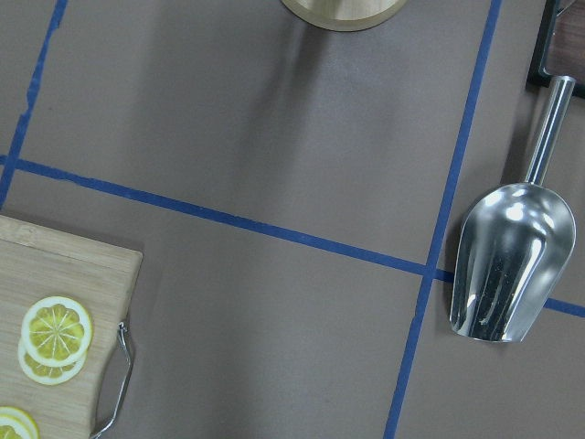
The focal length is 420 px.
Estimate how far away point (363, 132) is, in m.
0.40
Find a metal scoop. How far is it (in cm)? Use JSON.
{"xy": [516, 242], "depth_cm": 36.0}
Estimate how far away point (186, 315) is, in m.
0.39
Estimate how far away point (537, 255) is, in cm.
36.0
